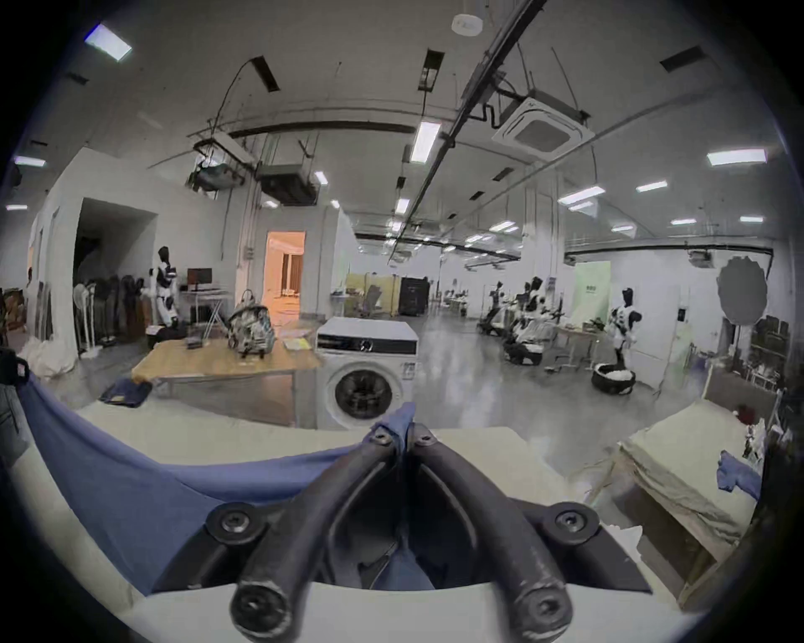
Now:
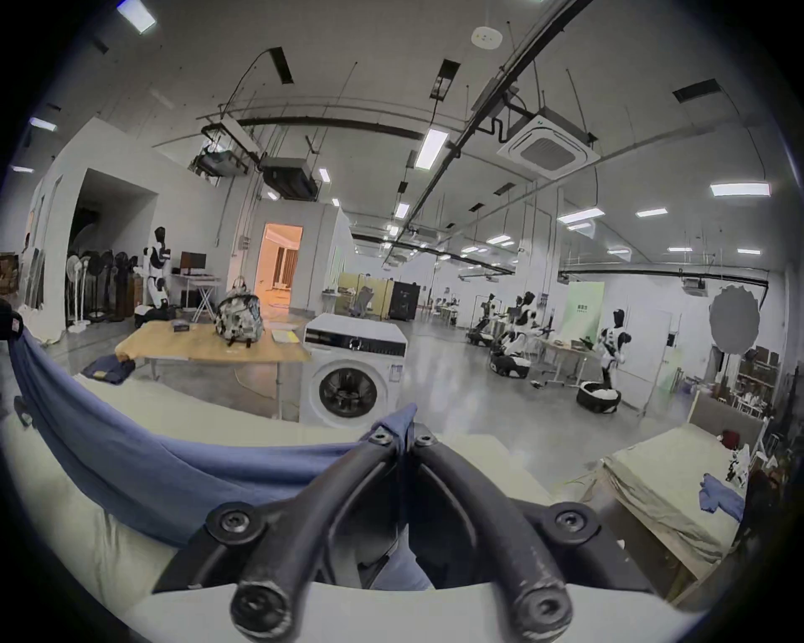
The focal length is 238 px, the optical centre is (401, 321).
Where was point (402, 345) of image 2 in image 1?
[413, 343]
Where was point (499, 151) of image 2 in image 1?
[494, 137]
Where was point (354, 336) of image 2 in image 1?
[365, 337]
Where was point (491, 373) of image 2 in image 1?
[505, 362]
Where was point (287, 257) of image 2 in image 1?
[292, 263]
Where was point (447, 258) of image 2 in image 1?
[452, 249]
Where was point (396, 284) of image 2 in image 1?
[403, 280]
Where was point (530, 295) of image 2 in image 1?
[538, 280]
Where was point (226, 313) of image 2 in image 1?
[237, 326]
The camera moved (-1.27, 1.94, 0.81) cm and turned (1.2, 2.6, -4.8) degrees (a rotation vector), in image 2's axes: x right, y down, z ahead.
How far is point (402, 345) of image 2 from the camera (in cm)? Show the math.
Match in image 1: (413, 343)
Lens distortion: small
Corrected for the turn = (413, 343) rotated by (-1.2, -2.6, 4.8) degrees = (400, 348)
Shift in y = 348 - 345 = 3 px, too small to triangulate
Depth ≈ 135.6 cm
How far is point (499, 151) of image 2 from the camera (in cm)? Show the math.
Match in image 1: (494, 137)
Lens distortion: too large to triangulate
Depth ≈ 254.1 cm
